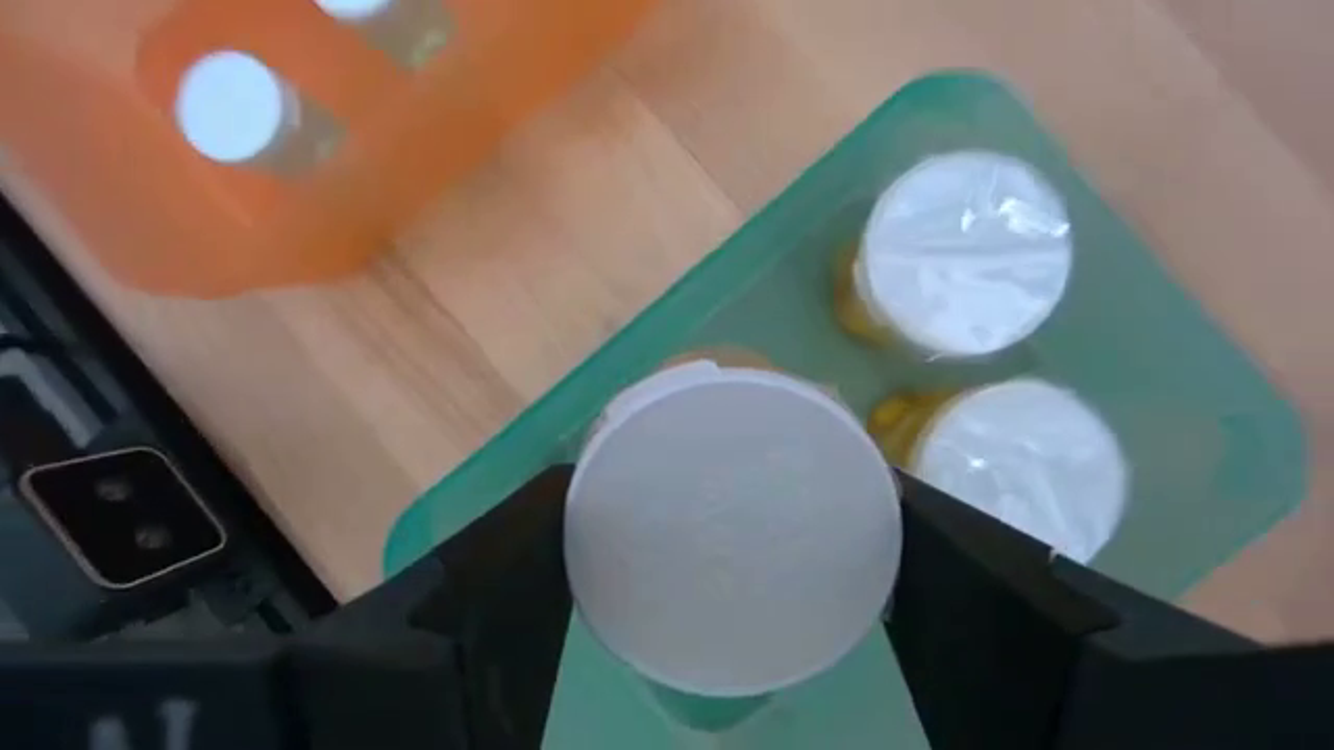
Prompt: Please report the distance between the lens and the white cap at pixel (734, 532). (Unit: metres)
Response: 0.087m

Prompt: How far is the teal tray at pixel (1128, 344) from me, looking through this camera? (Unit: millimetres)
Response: 212mm

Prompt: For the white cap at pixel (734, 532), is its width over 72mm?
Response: no

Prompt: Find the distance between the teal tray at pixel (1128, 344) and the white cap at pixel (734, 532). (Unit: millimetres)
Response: 189mm

